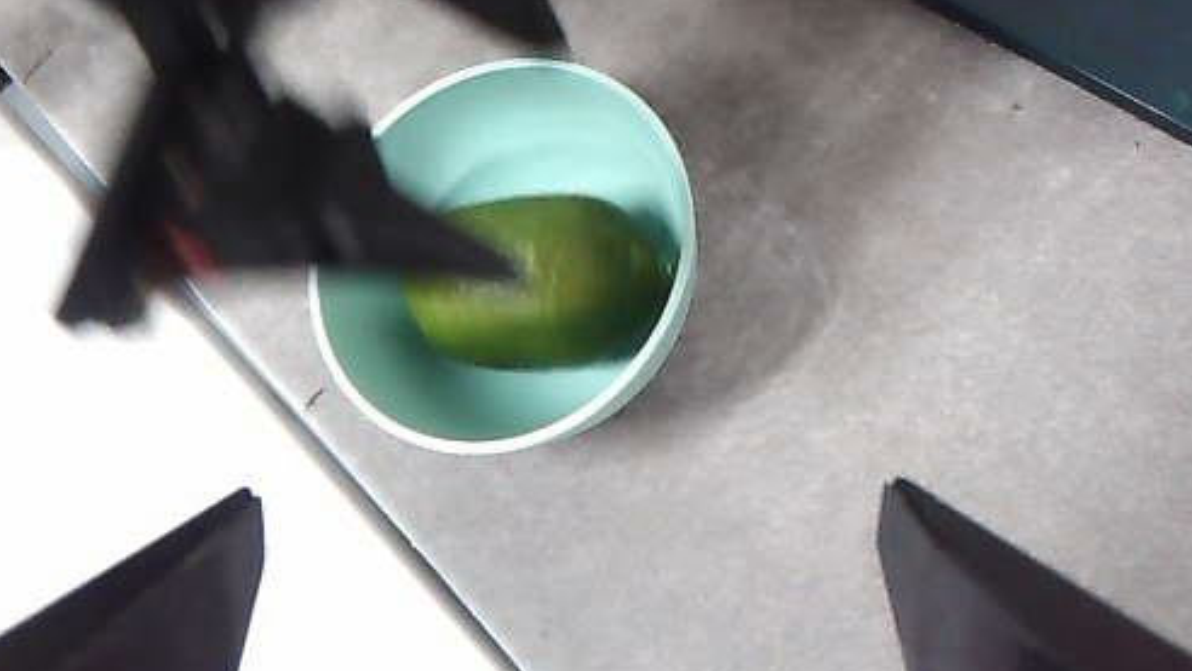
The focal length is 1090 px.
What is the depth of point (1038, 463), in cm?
29.8
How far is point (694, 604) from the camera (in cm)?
31.8
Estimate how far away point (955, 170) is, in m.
0.330
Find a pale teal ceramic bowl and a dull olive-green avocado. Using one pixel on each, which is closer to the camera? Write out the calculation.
Pale teal ceramic bowl: pixel (507, 127), depth ≈ 35.3 cm
Dull olive-green avocado: pixel (587, 296), depth ≈ 30.5 cm
Depths: 30.5 < 35.3
Closer: dull olive-green avocado
